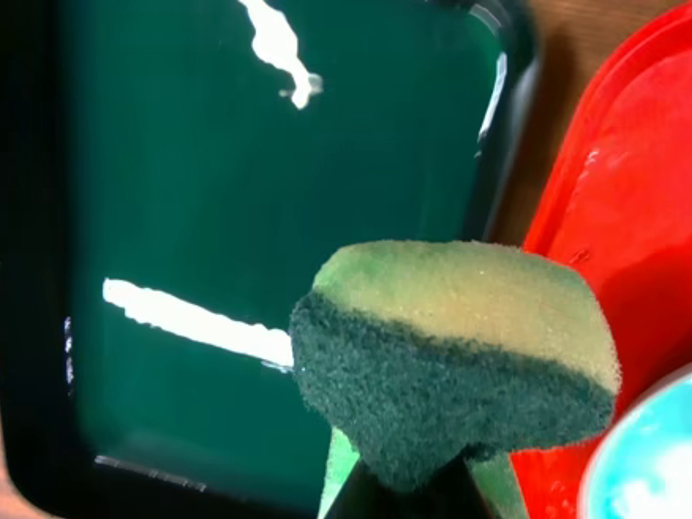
From this photo, how wide is the green sponge? No need to be exact. Reply in plain English. The physical width of the green sponge comes out to 5 centimetres.
distance camera the green sponge
No need to be exact. Reply in plain English. In camera coordinates, the green sponge has a depth of 7 centimetres.
